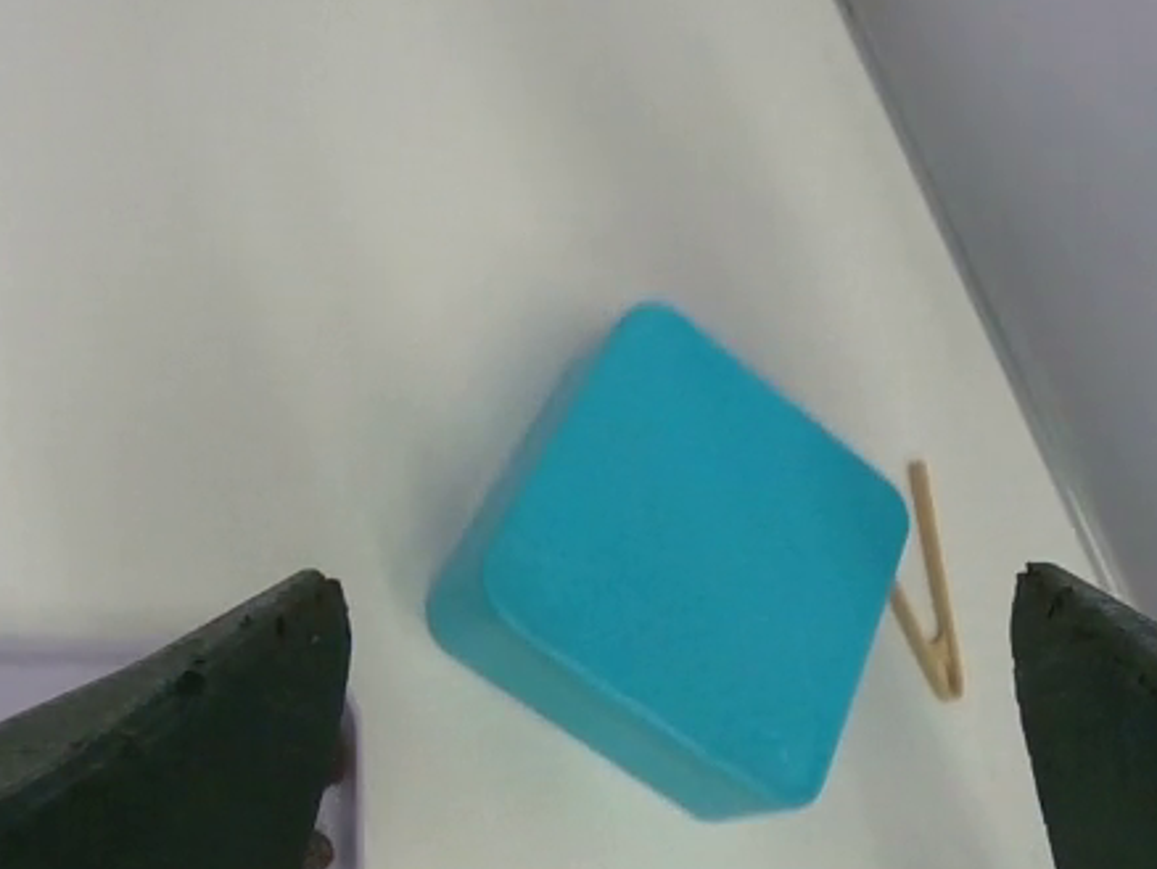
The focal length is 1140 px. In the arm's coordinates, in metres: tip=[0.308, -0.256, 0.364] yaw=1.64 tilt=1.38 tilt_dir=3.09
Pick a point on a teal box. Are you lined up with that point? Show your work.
Teal box: at (674, 566)
Spot straight below the gripper: (194, 865)
Offset right in the picture ~ 0.166 m
Offset up in the picture ~ 0.127 m
Picture right, in the arm's axes = (cos(yaw), sin(yaw)) = (cos(1.64), sin(1.64)) = (-0.069, 0.998)
Picture up, in the arm's axes = (-sin(yaw), cos(yaw)) = (-0.998, -0.069)
Move = offset right * picture right + offset up * picture up = 0.166 * (-0.069, 0.998) + 0.127 * (-0.998, -0.069) = (-0.138, 0.157) m
Target = tip + move = (0.308, -0.256) + (-0.138, 0.157) = (0.170, -0.099) m
Distance to move = sqrt((-0.138)**2 + 0.157**2) = 0.209 m
Lined up (within 0.02 m)? 0.209 >= 0.02, so no
